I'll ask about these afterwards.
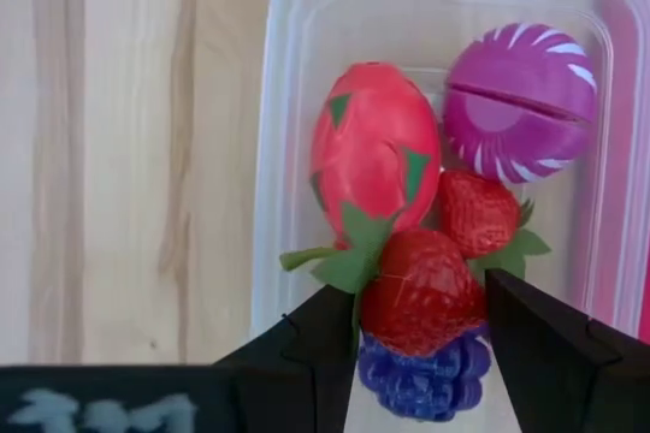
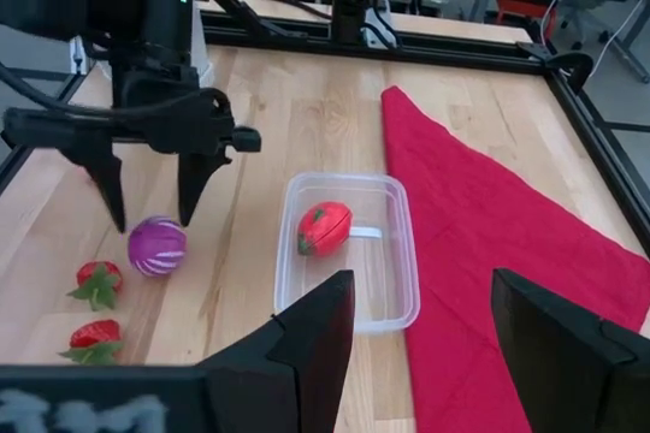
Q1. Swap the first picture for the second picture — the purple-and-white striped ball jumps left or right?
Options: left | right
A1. left

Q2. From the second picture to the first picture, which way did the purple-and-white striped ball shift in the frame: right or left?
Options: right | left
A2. right

